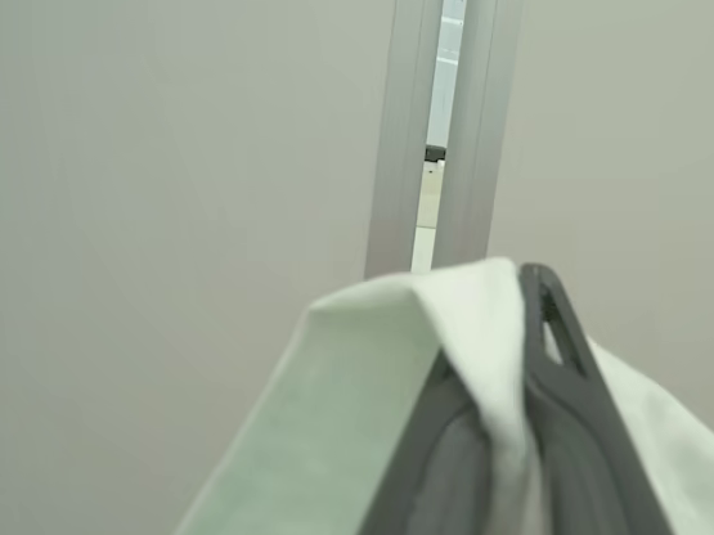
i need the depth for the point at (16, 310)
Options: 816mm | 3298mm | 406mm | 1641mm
406mm
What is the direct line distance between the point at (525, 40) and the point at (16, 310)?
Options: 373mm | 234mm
373mm
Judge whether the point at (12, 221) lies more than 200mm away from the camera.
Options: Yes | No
Yes
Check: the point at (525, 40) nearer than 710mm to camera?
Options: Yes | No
Yes
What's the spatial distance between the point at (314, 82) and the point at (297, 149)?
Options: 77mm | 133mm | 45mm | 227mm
45mm
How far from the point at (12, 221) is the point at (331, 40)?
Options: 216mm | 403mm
216mm
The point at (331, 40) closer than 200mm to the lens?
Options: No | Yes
No
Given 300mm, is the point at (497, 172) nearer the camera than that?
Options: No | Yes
No
